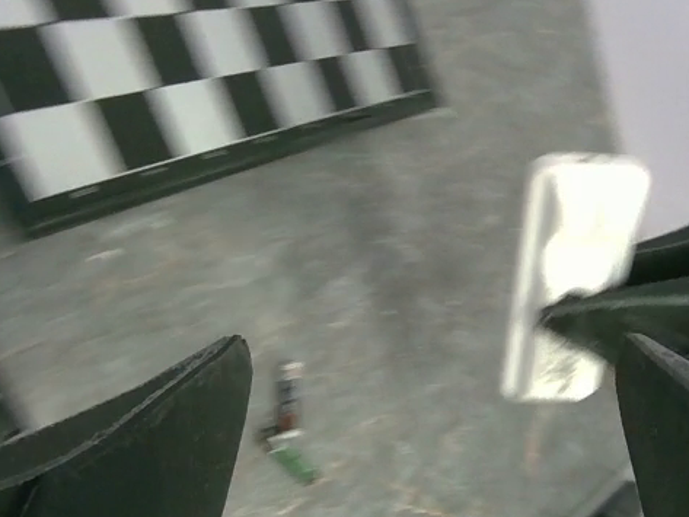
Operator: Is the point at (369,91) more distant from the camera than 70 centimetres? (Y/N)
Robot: N.
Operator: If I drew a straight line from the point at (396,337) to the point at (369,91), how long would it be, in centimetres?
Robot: 17.0 centimetres.
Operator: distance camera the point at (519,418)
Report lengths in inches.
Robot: 20.3 inches.
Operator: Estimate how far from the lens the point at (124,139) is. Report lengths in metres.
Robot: 0.314 metres.
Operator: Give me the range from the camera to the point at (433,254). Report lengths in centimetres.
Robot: 47.9 centimetres.
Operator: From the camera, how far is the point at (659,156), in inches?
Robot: 29.6 inches.
